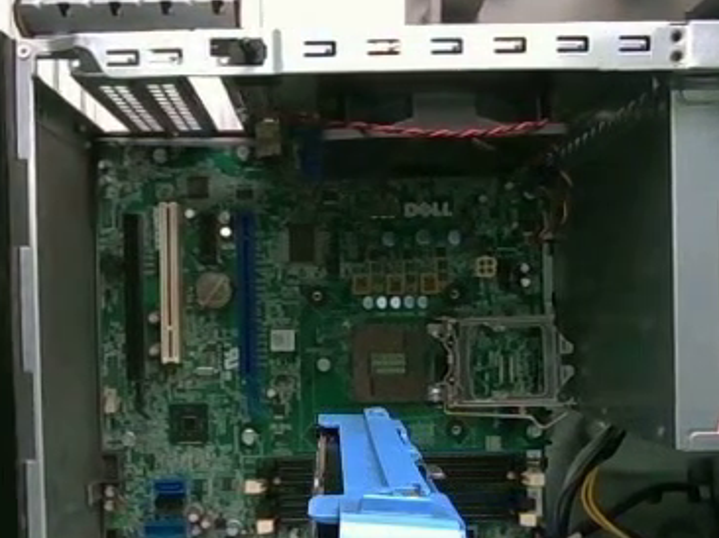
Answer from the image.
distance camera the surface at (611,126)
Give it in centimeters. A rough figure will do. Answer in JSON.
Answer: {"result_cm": 35}
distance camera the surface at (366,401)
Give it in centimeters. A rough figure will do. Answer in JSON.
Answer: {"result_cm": 42}
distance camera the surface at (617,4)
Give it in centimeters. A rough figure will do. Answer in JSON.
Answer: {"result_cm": 45}
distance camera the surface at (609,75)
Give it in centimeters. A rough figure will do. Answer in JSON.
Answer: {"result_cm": 29}
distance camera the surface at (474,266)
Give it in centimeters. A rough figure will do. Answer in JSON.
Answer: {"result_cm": 43}
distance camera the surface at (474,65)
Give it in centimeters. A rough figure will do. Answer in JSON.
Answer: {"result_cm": 28}
